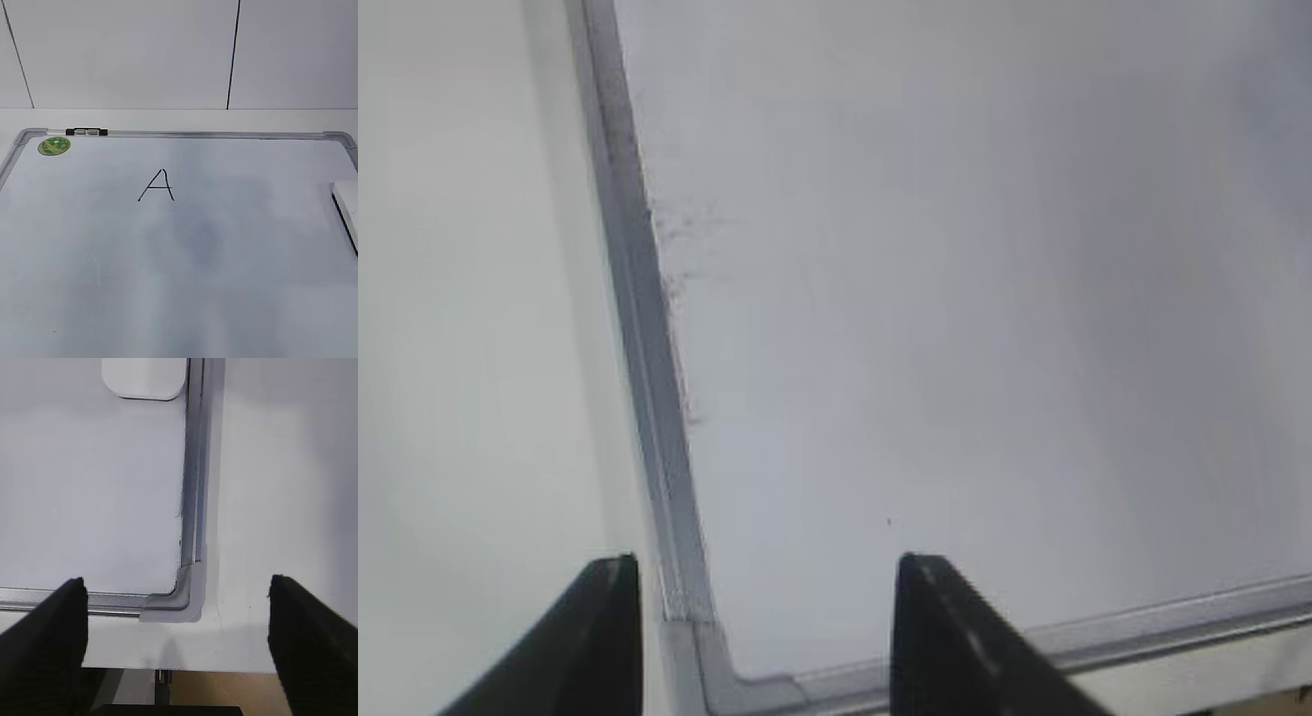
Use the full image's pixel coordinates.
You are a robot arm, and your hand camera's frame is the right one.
Query: How much should the end effector move right or left, up or down, and forward or back to get to the blackboard at (698, 683) (cm)? Reply in plain English.
Result: The displacement from the fingertips to the blackboard at (698, 683) in the end-effector frame is 2.2 centimeters to the left, 13.4 centimeters down and 15.9 centimeters forward.
